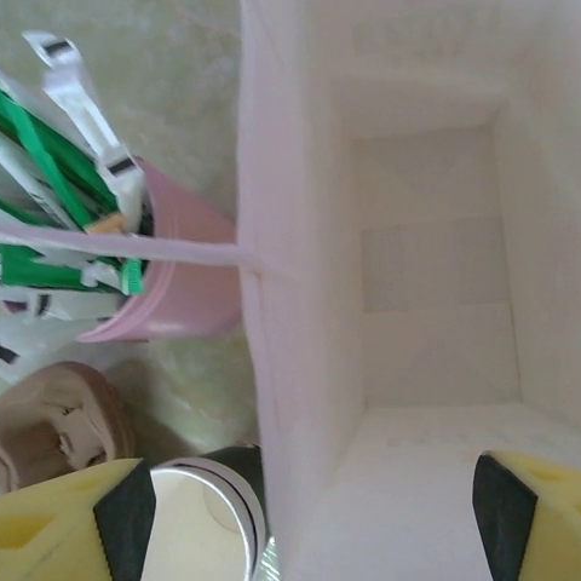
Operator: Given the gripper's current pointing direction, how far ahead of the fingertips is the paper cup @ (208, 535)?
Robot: 16.0 centimeters
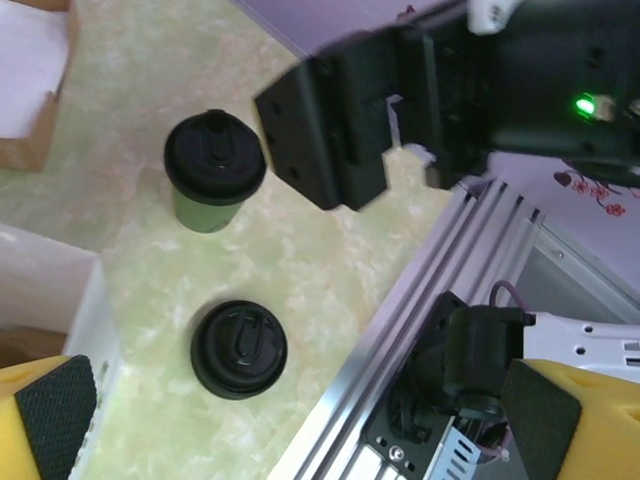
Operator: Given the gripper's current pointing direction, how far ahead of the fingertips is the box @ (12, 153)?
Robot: 29.8 centimeters
